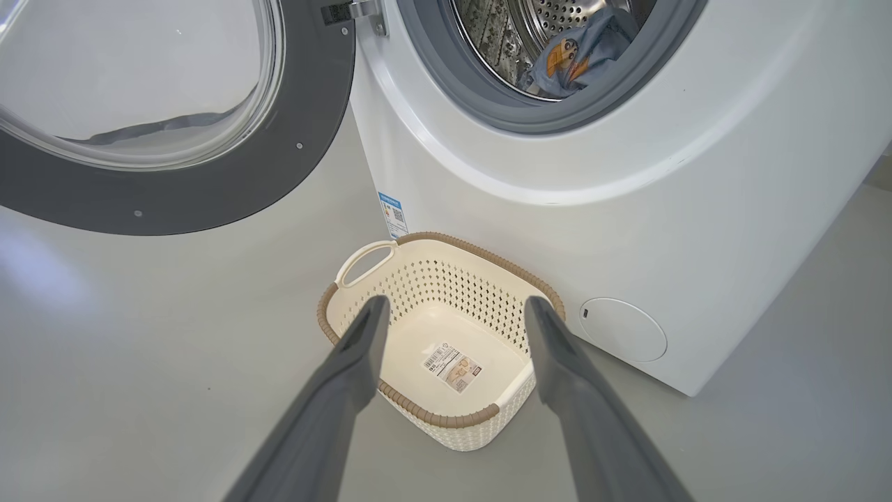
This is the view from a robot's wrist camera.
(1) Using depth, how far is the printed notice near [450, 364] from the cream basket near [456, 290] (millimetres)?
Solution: Approximately 117 millimetres
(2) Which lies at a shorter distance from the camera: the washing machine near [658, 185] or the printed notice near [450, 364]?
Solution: The washing machine
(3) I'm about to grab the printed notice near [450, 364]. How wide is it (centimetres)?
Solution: Approximately 4.7 centimetres
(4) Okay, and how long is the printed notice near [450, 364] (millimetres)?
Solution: Approximately 70 millimetres
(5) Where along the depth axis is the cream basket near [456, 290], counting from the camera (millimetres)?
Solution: Approximately 545 millimetres
